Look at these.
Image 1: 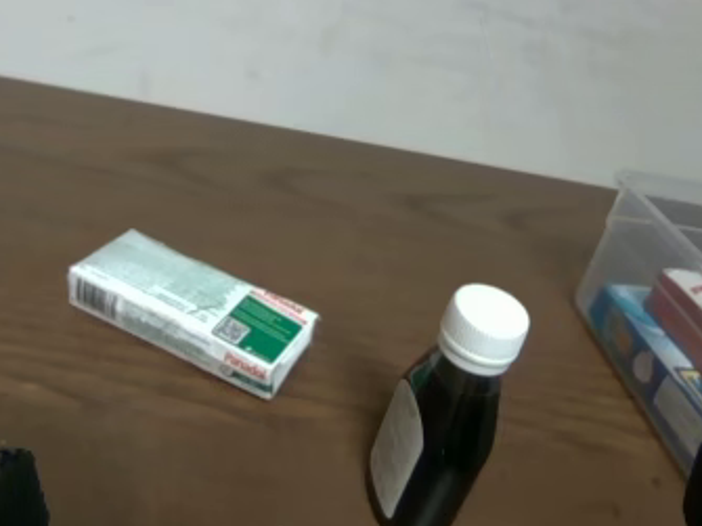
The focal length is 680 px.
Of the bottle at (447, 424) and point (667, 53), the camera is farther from point (667, 53).
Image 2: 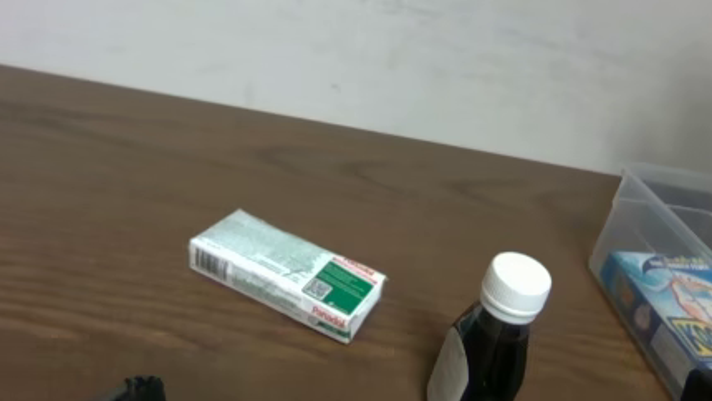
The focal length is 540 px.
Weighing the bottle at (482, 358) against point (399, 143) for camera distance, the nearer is the bottle at (482, 358).
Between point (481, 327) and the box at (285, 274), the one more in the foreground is point (481, 327).
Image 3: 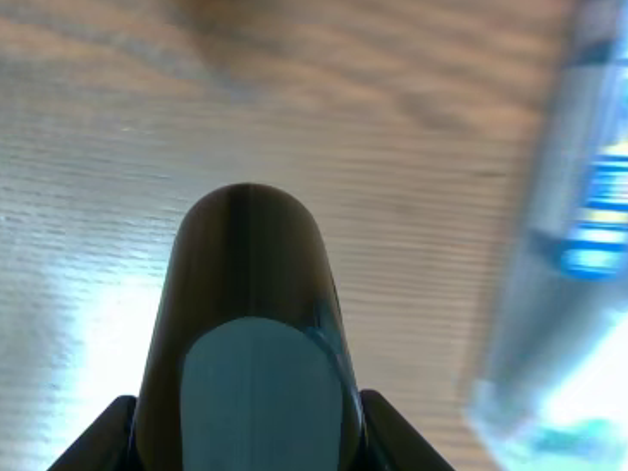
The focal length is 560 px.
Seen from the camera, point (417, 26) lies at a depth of 23 cm.
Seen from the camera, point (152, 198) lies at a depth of 22 cm.
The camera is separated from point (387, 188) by 25 cm.
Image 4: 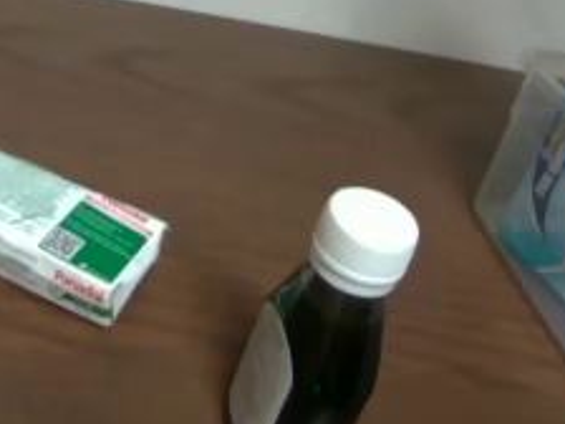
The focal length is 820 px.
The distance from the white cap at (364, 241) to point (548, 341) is 21 cm.
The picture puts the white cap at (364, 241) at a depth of 25 cm.
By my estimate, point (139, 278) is 34 cm from the camera.
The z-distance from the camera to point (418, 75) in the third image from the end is 59 cm.
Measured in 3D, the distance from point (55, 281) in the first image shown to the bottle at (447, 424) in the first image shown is 23 cm.
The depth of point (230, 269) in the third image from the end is 35 cm.
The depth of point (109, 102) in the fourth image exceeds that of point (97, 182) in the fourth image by 6 cm.
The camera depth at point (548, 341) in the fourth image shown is 42 cm.
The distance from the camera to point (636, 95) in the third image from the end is 60 cm.
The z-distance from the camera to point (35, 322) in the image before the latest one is 22 cm.
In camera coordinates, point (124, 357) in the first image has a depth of 34 cm.
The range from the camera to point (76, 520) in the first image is 26 cm.
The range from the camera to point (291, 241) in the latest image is 43 cm.
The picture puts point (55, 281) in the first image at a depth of 37 cm.
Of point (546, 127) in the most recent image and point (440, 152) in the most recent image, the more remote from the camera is point (440, 152) in the most recent image.
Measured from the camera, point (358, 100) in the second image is 60 cm away.
